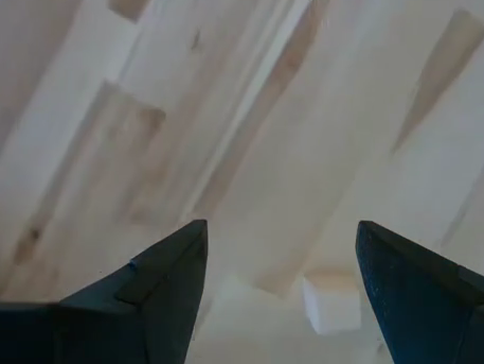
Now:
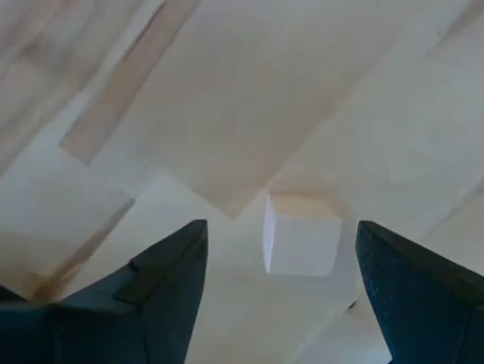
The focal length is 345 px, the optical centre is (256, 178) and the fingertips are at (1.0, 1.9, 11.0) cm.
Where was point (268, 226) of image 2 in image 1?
[309, 299]
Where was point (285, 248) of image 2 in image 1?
[328, 314]
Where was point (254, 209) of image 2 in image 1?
[296, 288]
